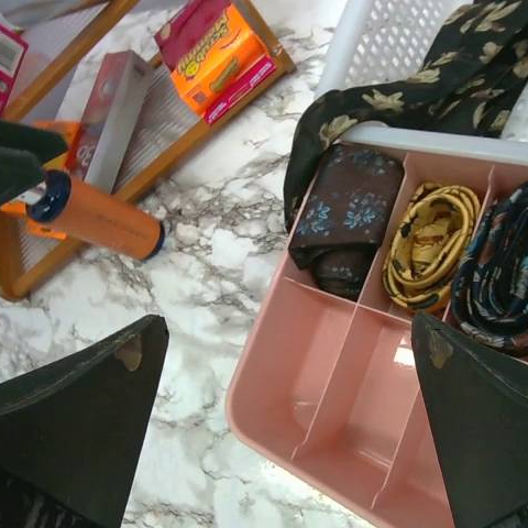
Operator: Determine whether the pink tray at (325, 393) lies to the right or left of the gripper in image coordinates.
A: left
B: right
Robot: B
Operator: Moving the fabric at (525, 255) toward the pink tray at (325, 393): up or down, as seen in the picture?
A: down
B: up
Robot: A
Operator: Locate the pink tray at (325, 393) first; is the fabric at (525, 255) on its left or right side in the image?
A: right
B: left
Robot: A
